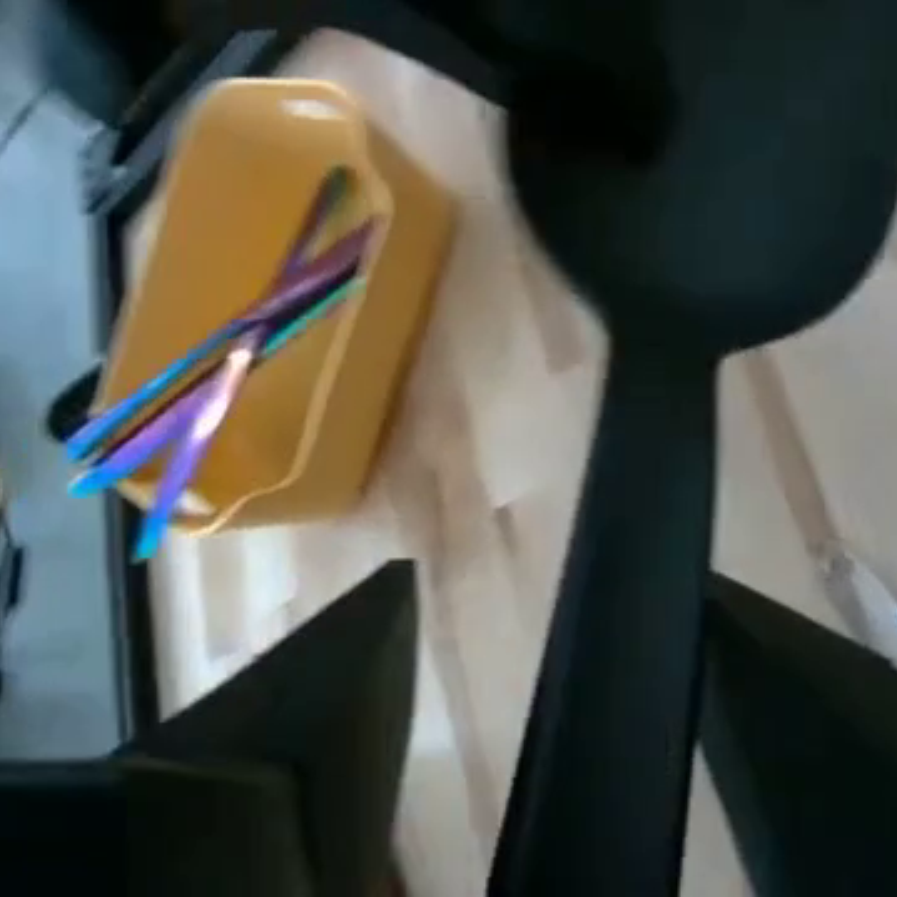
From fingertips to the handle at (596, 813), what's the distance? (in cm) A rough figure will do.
4
